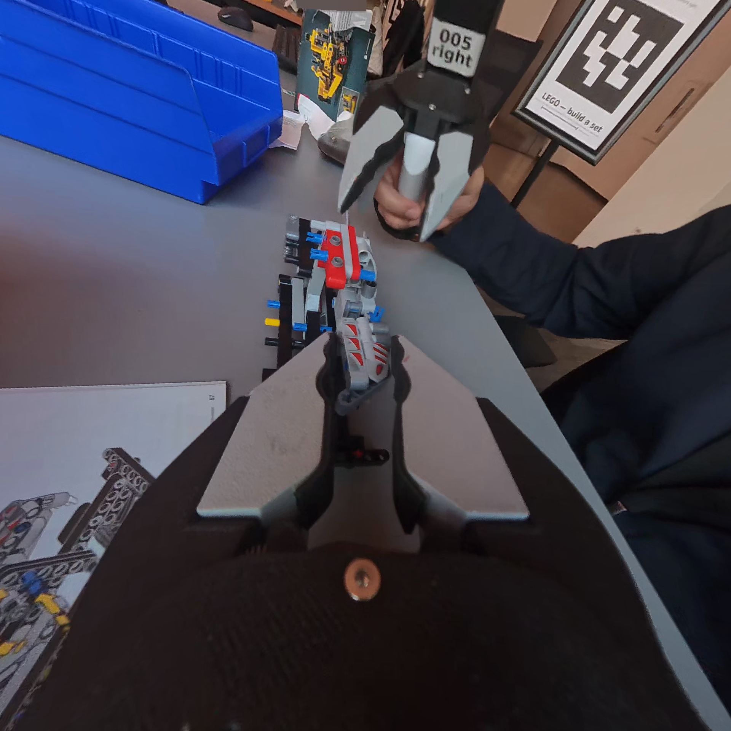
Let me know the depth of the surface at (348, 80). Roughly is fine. The surface at (348, 80) appears at a camera distance of 56 cm.
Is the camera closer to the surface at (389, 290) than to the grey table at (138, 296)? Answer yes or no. No.
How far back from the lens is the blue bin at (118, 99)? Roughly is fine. The blue bin at (118, 99) has a depth from the camera of 23 cm.
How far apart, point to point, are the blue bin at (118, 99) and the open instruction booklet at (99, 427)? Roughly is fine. The straight-line distance between the blue bin at (118, 99) and the open instruction booklet at (99, 427) is 25 cm.
